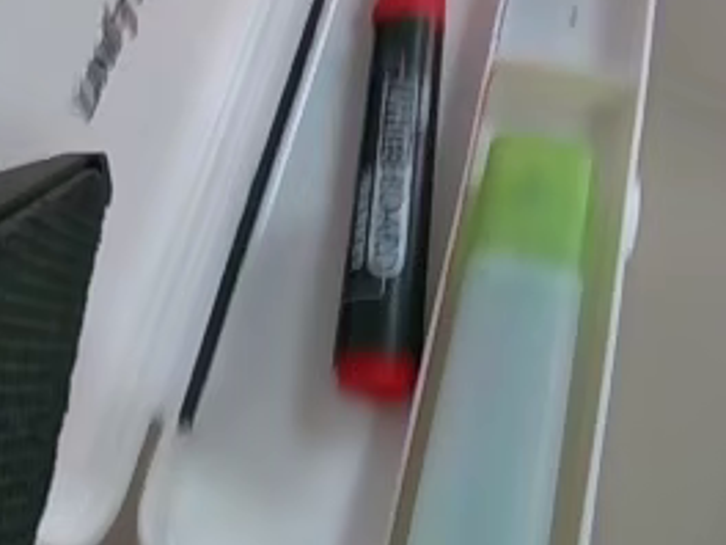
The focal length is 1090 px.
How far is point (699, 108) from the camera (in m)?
0.26
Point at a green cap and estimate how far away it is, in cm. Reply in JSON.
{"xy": [532, 199], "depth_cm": 23.2}
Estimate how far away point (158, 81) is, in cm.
22.6
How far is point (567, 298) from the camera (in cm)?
22.2
